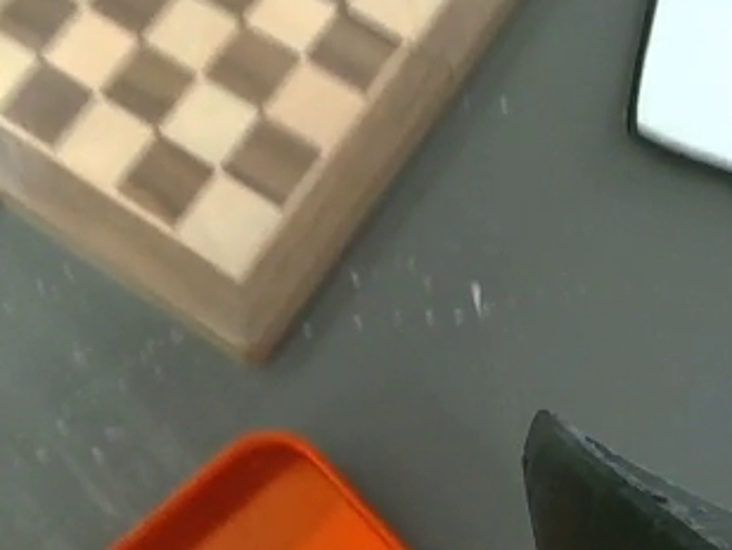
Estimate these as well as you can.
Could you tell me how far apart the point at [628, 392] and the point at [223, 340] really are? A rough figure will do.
16 cm
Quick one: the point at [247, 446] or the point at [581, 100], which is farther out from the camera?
the point at [581, 100]
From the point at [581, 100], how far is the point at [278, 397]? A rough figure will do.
18 cm
